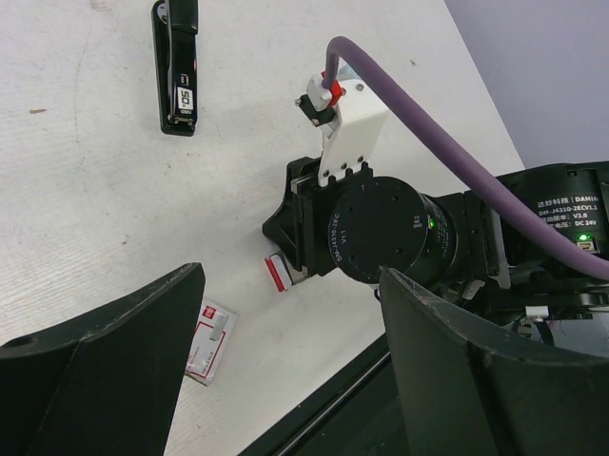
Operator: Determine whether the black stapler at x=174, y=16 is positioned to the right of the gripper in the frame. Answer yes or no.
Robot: no
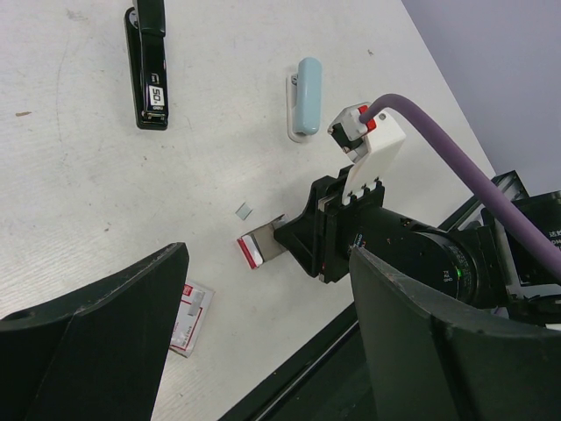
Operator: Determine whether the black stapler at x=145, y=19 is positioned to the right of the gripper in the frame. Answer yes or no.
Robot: no
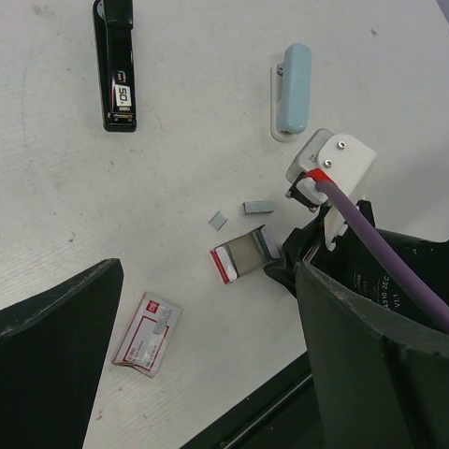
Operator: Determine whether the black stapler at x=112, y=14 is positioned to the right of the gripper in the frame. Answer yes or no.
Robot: no
